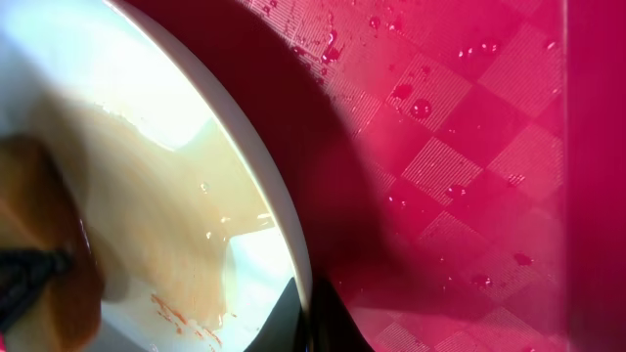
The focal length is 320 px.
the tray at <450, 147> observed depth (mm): 69
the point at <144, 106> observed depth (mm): 99
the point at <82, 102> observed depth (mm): 110
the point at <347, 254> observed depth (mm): 91
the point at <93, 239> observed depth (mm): 137
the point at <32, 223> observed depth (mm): 118
